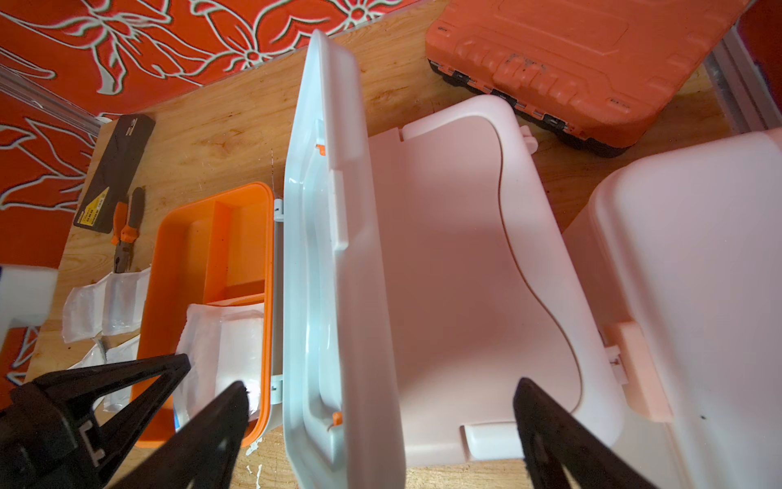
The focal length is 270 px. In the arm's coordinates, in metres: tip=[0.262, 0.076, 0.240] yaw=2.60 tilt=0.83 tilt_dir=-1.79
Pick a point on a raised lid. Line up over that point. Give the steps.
Raised lid: pixel (334, 254)
Spot straight below the gripper: (387, 393)
Offset right in the image ≈ -0.018 m
Offset up in the image ≈ 0.047 m
Image right, in the arm's axes = (cos(yaw), sin(yaw)) = (cos(2.60), sin(2.60)) = (-0.857, 0.516)
Image up, in the arm's axes = (-sin(yaw), cos(yaw)) = (-0.516, -0.857)
Move = offset right × image right + offset up × image up = -0.018 × (-0.857, 0.516) + 0.047 × (-0.516, -0.857) = (-0.009, -0.050) m
Target = tip + move = (0.262, 0.076) + (-0.009, -0.050) = (0.253, 0.026) m
Distance to move = √((-0.009)² + (-0.050)²) = 0.051 m
Lined up to begin with (within 0.02 m)? 0.051 ≥ 0.02, so no
